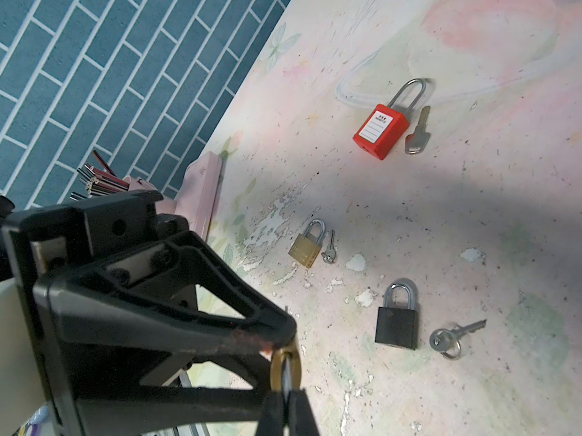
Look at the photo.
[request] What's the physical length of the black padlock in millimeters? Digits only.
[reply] 51
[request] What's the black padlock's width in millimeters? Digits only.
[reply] 31
